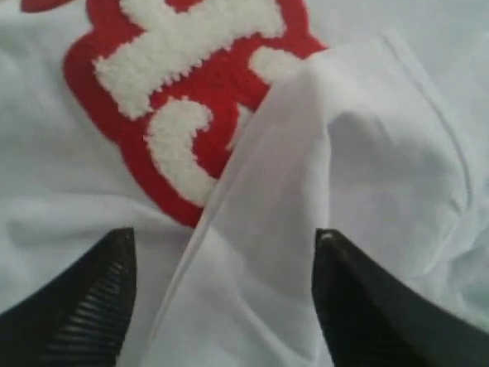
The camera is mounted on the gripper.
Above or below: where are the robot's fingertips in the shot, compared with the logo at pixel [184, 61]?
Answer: Below
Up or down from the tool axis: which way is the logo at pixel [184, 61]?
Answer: Up
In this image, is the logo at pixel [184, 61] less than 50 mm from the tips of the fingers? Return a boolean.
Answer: False
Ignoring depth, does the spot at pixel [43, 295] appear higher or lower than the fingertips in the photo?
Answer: Lower
